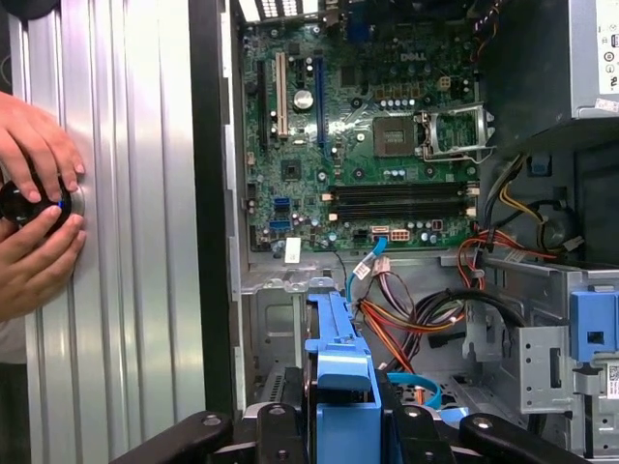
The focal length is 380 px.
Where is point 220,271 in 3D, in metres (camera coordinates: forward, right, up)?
(0.256, -0.060, -0.023)

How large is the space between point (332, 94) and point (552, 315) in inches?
11.39

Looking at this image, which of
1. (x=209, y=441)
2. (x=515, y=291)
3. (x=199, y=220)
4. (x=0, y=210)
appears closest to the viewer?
(x=209, y=441)

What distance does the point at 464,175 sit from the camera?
401mm

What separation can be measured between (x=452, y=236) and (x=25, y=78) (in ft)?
1.670

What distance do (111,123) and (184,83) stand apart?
0.310 ft

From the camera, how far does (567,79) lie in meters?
0.262

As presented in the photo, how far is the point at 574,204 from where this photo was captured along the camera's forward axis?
0.406 meters

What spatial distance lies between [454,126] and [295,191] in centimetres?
18.1

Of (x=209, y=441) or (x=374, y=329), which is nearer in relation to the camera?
(x=209, y=441)

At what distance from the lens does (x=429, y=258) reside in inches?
16.36

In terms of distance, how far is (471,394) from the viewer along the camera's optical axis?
0.383 m

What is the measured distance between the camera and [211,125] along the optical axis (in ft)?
0.829

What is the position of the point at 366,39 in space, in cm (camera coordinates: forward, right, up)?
(39.8, 5.9, 20.8)

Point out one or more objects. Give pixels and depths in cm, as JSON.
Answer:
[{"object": "bracket", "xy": [339, 372], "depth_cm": 12.2}]

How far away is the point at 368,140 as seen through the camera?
40.4cm

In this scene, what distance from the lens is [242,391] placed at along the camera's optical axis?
0.265 metres

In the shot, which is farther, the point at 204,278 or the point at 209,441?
the point at 204,278
